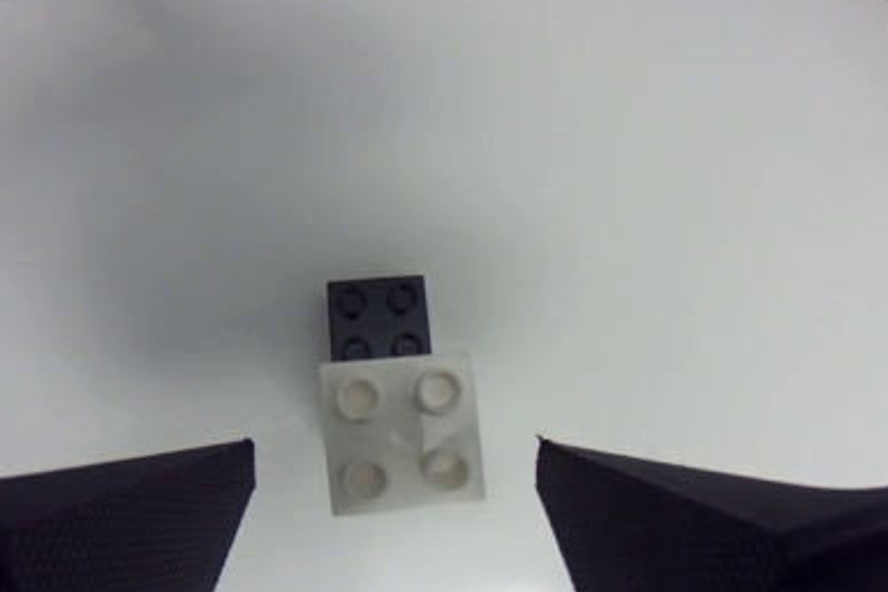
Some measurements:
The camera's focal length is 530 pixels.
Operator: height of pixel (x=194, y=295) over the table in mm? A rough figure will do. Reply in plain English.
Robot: Its height is 0 mm.
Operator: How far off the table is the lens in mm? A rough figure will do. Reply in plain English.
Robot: It's 181 mm up.
